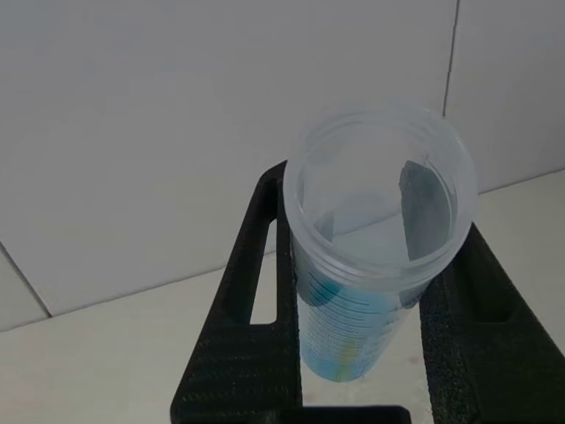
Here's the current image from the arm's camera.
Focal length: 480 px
Looking at the spot at <157, 391> and the spot at <138, 88>, what sits nearer the lens is the spot at <138, 88>.
The camera sees the spot at <56, 121> at a depth of 344 millimetres.
The camera sees the spot at <49, 324> at a depth of 463 millimetres.
The depth of the spot at <162, 72> is 340 millimetres.
The camera is separated from the spot at <79, 147> by 361 millimetres.
In camera coordinates, the spot at <288, 27> has a depth of 342 millimetres.
